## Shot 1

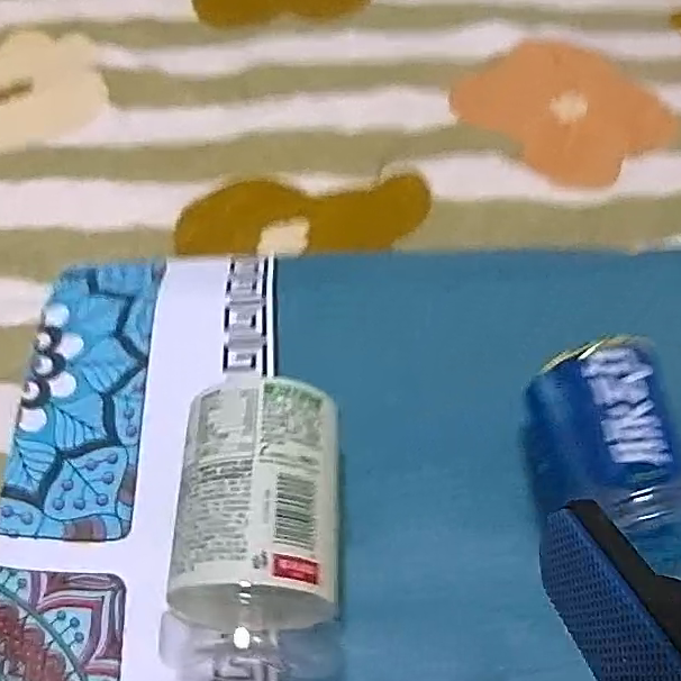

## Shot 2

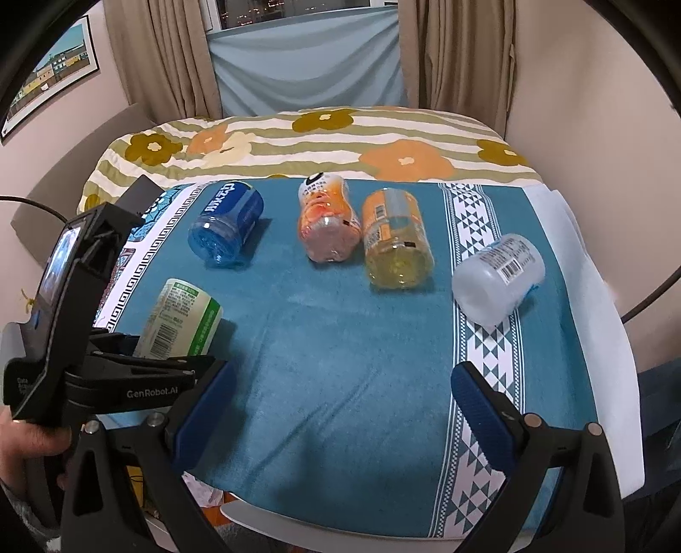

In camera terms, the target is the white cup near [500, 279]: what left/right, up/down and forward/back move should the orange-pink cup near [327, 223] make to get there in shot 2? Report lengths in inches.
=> right by 5.1, down by 2.0, back by 2.1
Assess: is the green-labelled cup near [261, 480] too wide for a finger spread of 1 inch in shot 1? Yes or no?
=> Yes
